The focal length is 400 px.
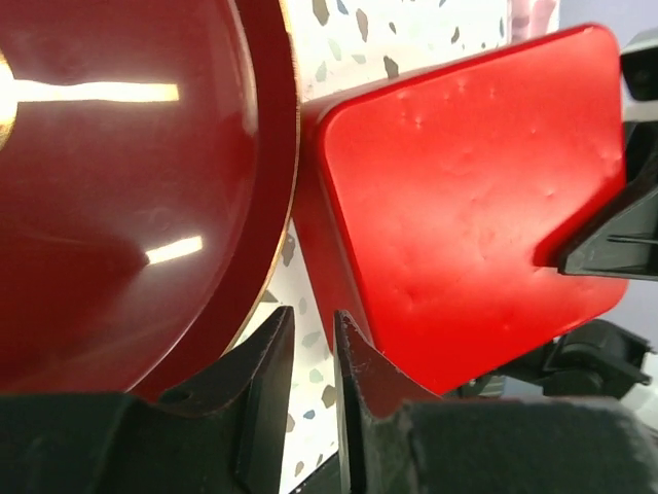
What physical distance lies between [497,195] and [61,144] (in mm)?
208

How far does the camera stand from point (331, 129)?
0.630 feet

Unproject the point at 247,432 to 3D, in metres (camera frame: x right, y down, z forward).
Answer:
(-0.014, 0.028, 0.062)

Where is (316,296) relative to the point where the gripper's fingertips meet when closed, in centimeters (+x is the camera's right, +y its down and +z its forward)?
(-0.5, 0.7, 11.9)

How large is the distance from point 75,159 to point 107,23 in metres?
0.056

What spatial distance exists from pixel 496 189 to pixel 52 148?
20.9cm

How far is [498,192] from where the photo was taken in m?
0.222

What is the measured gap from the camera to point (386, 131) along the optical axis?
0.651 ft

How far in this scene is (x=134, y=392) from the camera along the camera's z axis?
0.591 ft

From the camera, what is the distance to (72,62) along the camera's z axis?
0.496 ft

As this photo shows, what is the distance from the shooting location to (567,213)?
238 millimetres

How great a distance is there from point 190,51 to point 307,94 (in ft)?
0.254

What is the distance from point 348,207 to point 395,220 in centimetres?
2.7

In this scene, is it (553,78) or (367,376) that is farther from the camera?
(553,78)

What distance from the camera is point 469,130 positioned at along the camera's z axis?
0.209 meters

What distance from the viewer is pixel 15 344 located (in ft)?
0.488

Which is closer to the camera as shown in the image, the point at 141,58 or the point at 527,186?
the point at 141,58

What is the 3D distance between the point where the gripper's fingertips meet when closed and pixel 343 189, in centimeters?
7.6

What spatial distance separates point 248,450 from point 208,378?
23 millimetres

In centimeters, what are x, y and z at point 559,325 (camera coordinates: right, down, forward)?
(14.6, 4.9, 25.8)

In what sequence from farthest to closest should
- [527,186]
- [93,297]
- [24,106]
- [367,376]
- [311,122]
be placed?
1. [527,186]
2. [311,122]
3. [93,297]
4. [24,106]
5. [367,376]

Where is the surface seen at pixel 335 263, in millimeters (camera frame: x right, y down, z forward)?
(0, 8, 232)

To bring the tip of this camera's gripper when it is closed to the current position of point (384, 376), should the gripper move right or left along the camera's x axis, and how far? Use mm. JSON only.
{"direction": "right", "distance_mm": 18}

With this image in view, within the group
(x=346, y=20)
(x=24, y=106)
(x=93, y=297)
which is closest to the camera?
(x=24, y=106)

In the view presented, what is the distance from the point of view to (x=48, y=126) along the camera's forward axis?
0.148m

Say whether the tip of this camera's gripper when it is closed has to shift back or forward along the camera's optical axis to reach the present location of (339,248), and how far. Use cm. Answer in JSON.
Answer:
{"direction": "forward", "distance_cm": 6.8}
